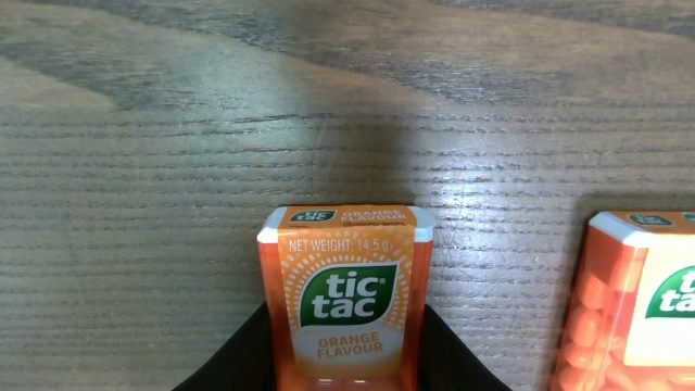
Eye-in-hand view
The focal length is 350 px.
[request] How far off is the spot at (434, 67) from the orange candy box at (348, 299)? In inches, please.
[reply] 2.1 inches
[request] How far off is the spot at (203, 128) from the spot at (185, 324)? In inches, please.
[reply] 2.1 inches
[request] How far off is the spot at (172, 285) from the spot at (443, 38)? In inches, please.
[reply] 3.6 inches
